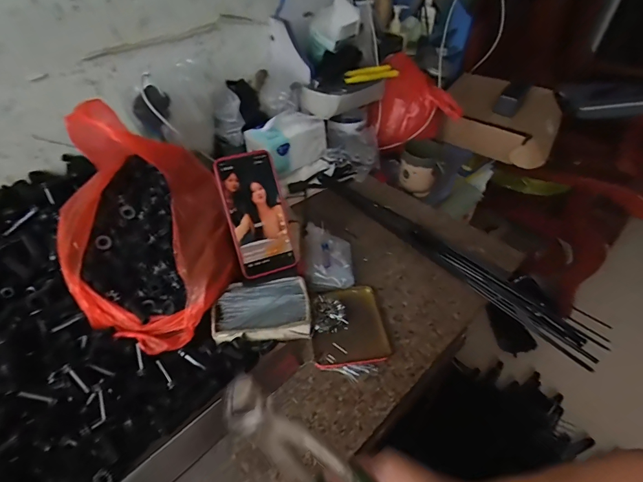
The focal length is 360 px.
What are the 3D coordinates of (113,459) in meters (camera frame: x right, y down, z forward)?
(-0.209, 0.220, 0.368)

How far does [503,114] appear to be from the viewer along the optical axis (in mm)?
1043

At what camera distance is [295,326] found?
18.84 inches

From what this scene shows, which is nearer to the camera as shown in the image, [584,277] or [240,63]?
[240,63]

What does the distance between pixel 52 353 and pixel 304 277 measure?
0.31 m

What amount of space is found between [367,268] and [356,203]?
0.514 ft

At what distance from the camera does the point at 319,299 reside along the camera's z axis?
20.60 inches

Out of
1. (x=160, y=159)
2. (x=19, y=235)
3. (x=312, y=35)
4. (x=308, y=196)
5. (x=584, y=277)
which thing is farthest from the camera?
(x=584, y=277)

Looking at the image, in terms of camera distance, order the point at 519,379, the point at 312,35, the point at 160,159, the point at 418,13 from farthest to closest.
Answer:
the point at 519,379, the point at 418,13, the point at 312,35, the point at 160,159

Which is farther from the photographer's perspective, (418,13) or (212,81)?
(418,13)

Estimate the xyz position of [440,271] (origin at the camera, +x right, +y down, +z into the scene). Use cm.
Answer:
(19.1, 4.9, 58.2)

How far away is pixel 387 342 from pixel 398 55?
0.77 meters

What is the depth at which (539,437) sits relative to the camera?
1.09 metres

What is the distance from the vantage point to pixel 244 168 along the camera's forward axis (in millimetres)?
482

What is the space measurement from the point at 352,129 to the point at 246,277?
1.628 ft

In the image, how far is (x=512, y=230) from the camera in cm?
156.9

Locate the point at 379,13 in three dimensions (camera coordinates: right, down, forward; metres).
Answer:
(0.161, -0.633, 1.008)

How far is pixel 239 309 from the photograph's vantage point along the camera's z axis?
0.51 m

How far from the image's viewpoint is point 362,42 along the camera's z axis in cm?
90.3

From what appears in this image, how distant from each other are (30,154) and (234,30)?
453mm

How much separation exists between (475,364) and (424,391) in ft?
1.09

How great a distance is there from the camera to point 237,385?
20.9 cm

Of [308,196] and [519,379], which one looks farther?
[519,379]
